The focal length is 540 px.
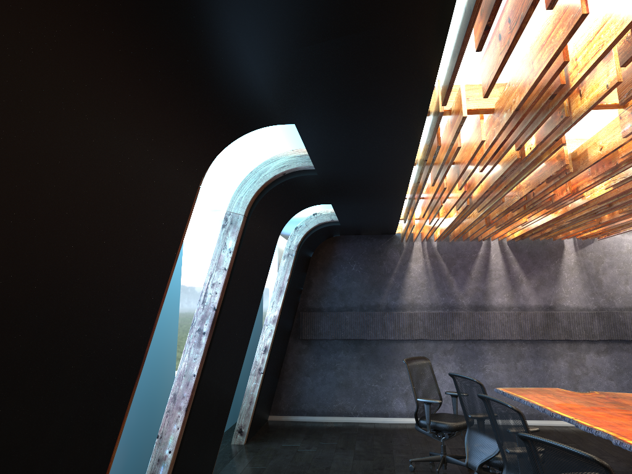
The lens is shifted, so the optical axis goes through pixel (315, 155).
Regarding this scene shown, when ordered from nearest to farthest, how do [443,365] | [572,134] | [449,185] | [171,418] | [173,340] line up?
[171,418], [449,185], [572,134], [173,340], [443,365]

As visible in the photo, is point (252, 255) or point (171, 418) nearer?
point (171, 418)

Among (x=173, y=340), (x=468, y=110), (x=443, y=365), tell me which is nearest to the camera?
(x=468, y=110)

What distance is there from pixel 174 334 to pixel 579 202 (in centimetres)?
484

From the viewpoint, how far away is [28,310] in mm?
2146

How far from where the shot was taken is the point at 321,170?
490 cm

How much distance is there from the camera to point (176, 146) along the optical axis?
3.10 m

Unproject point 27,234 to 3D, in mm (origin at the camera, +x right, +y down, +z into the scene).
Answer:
(-1088, 296, 2041)

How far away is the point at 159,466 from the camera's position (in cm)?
446

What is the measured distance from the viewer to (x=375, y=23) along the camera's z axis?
237 centimetres

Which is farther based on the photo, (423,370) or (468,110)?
(423,370)

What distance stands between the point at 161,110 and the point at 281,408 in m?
7.74

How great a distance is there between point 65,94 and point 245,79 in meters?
1.05

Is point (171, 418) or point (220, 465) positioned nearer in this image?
point (171, 418)

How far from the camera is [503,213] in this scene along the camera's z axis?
21.8 ft

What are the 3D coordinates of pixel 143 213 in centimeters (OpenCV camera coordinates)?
(-93, 31, 293)

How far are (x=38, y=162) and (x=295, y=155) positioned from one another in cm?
315

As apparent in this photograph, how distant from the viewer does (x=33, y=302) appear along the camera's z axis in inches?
85.5

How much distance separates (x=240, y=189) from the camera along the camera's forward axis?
16.4 feet

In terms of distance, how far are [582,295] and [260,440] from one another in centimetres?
567

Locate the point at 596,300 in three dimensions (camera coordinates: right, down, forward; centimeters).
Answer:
(466, 241, 899)

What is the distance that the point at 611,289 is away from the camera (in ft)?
29.6

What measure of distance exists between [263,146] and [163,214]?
2.91 metres
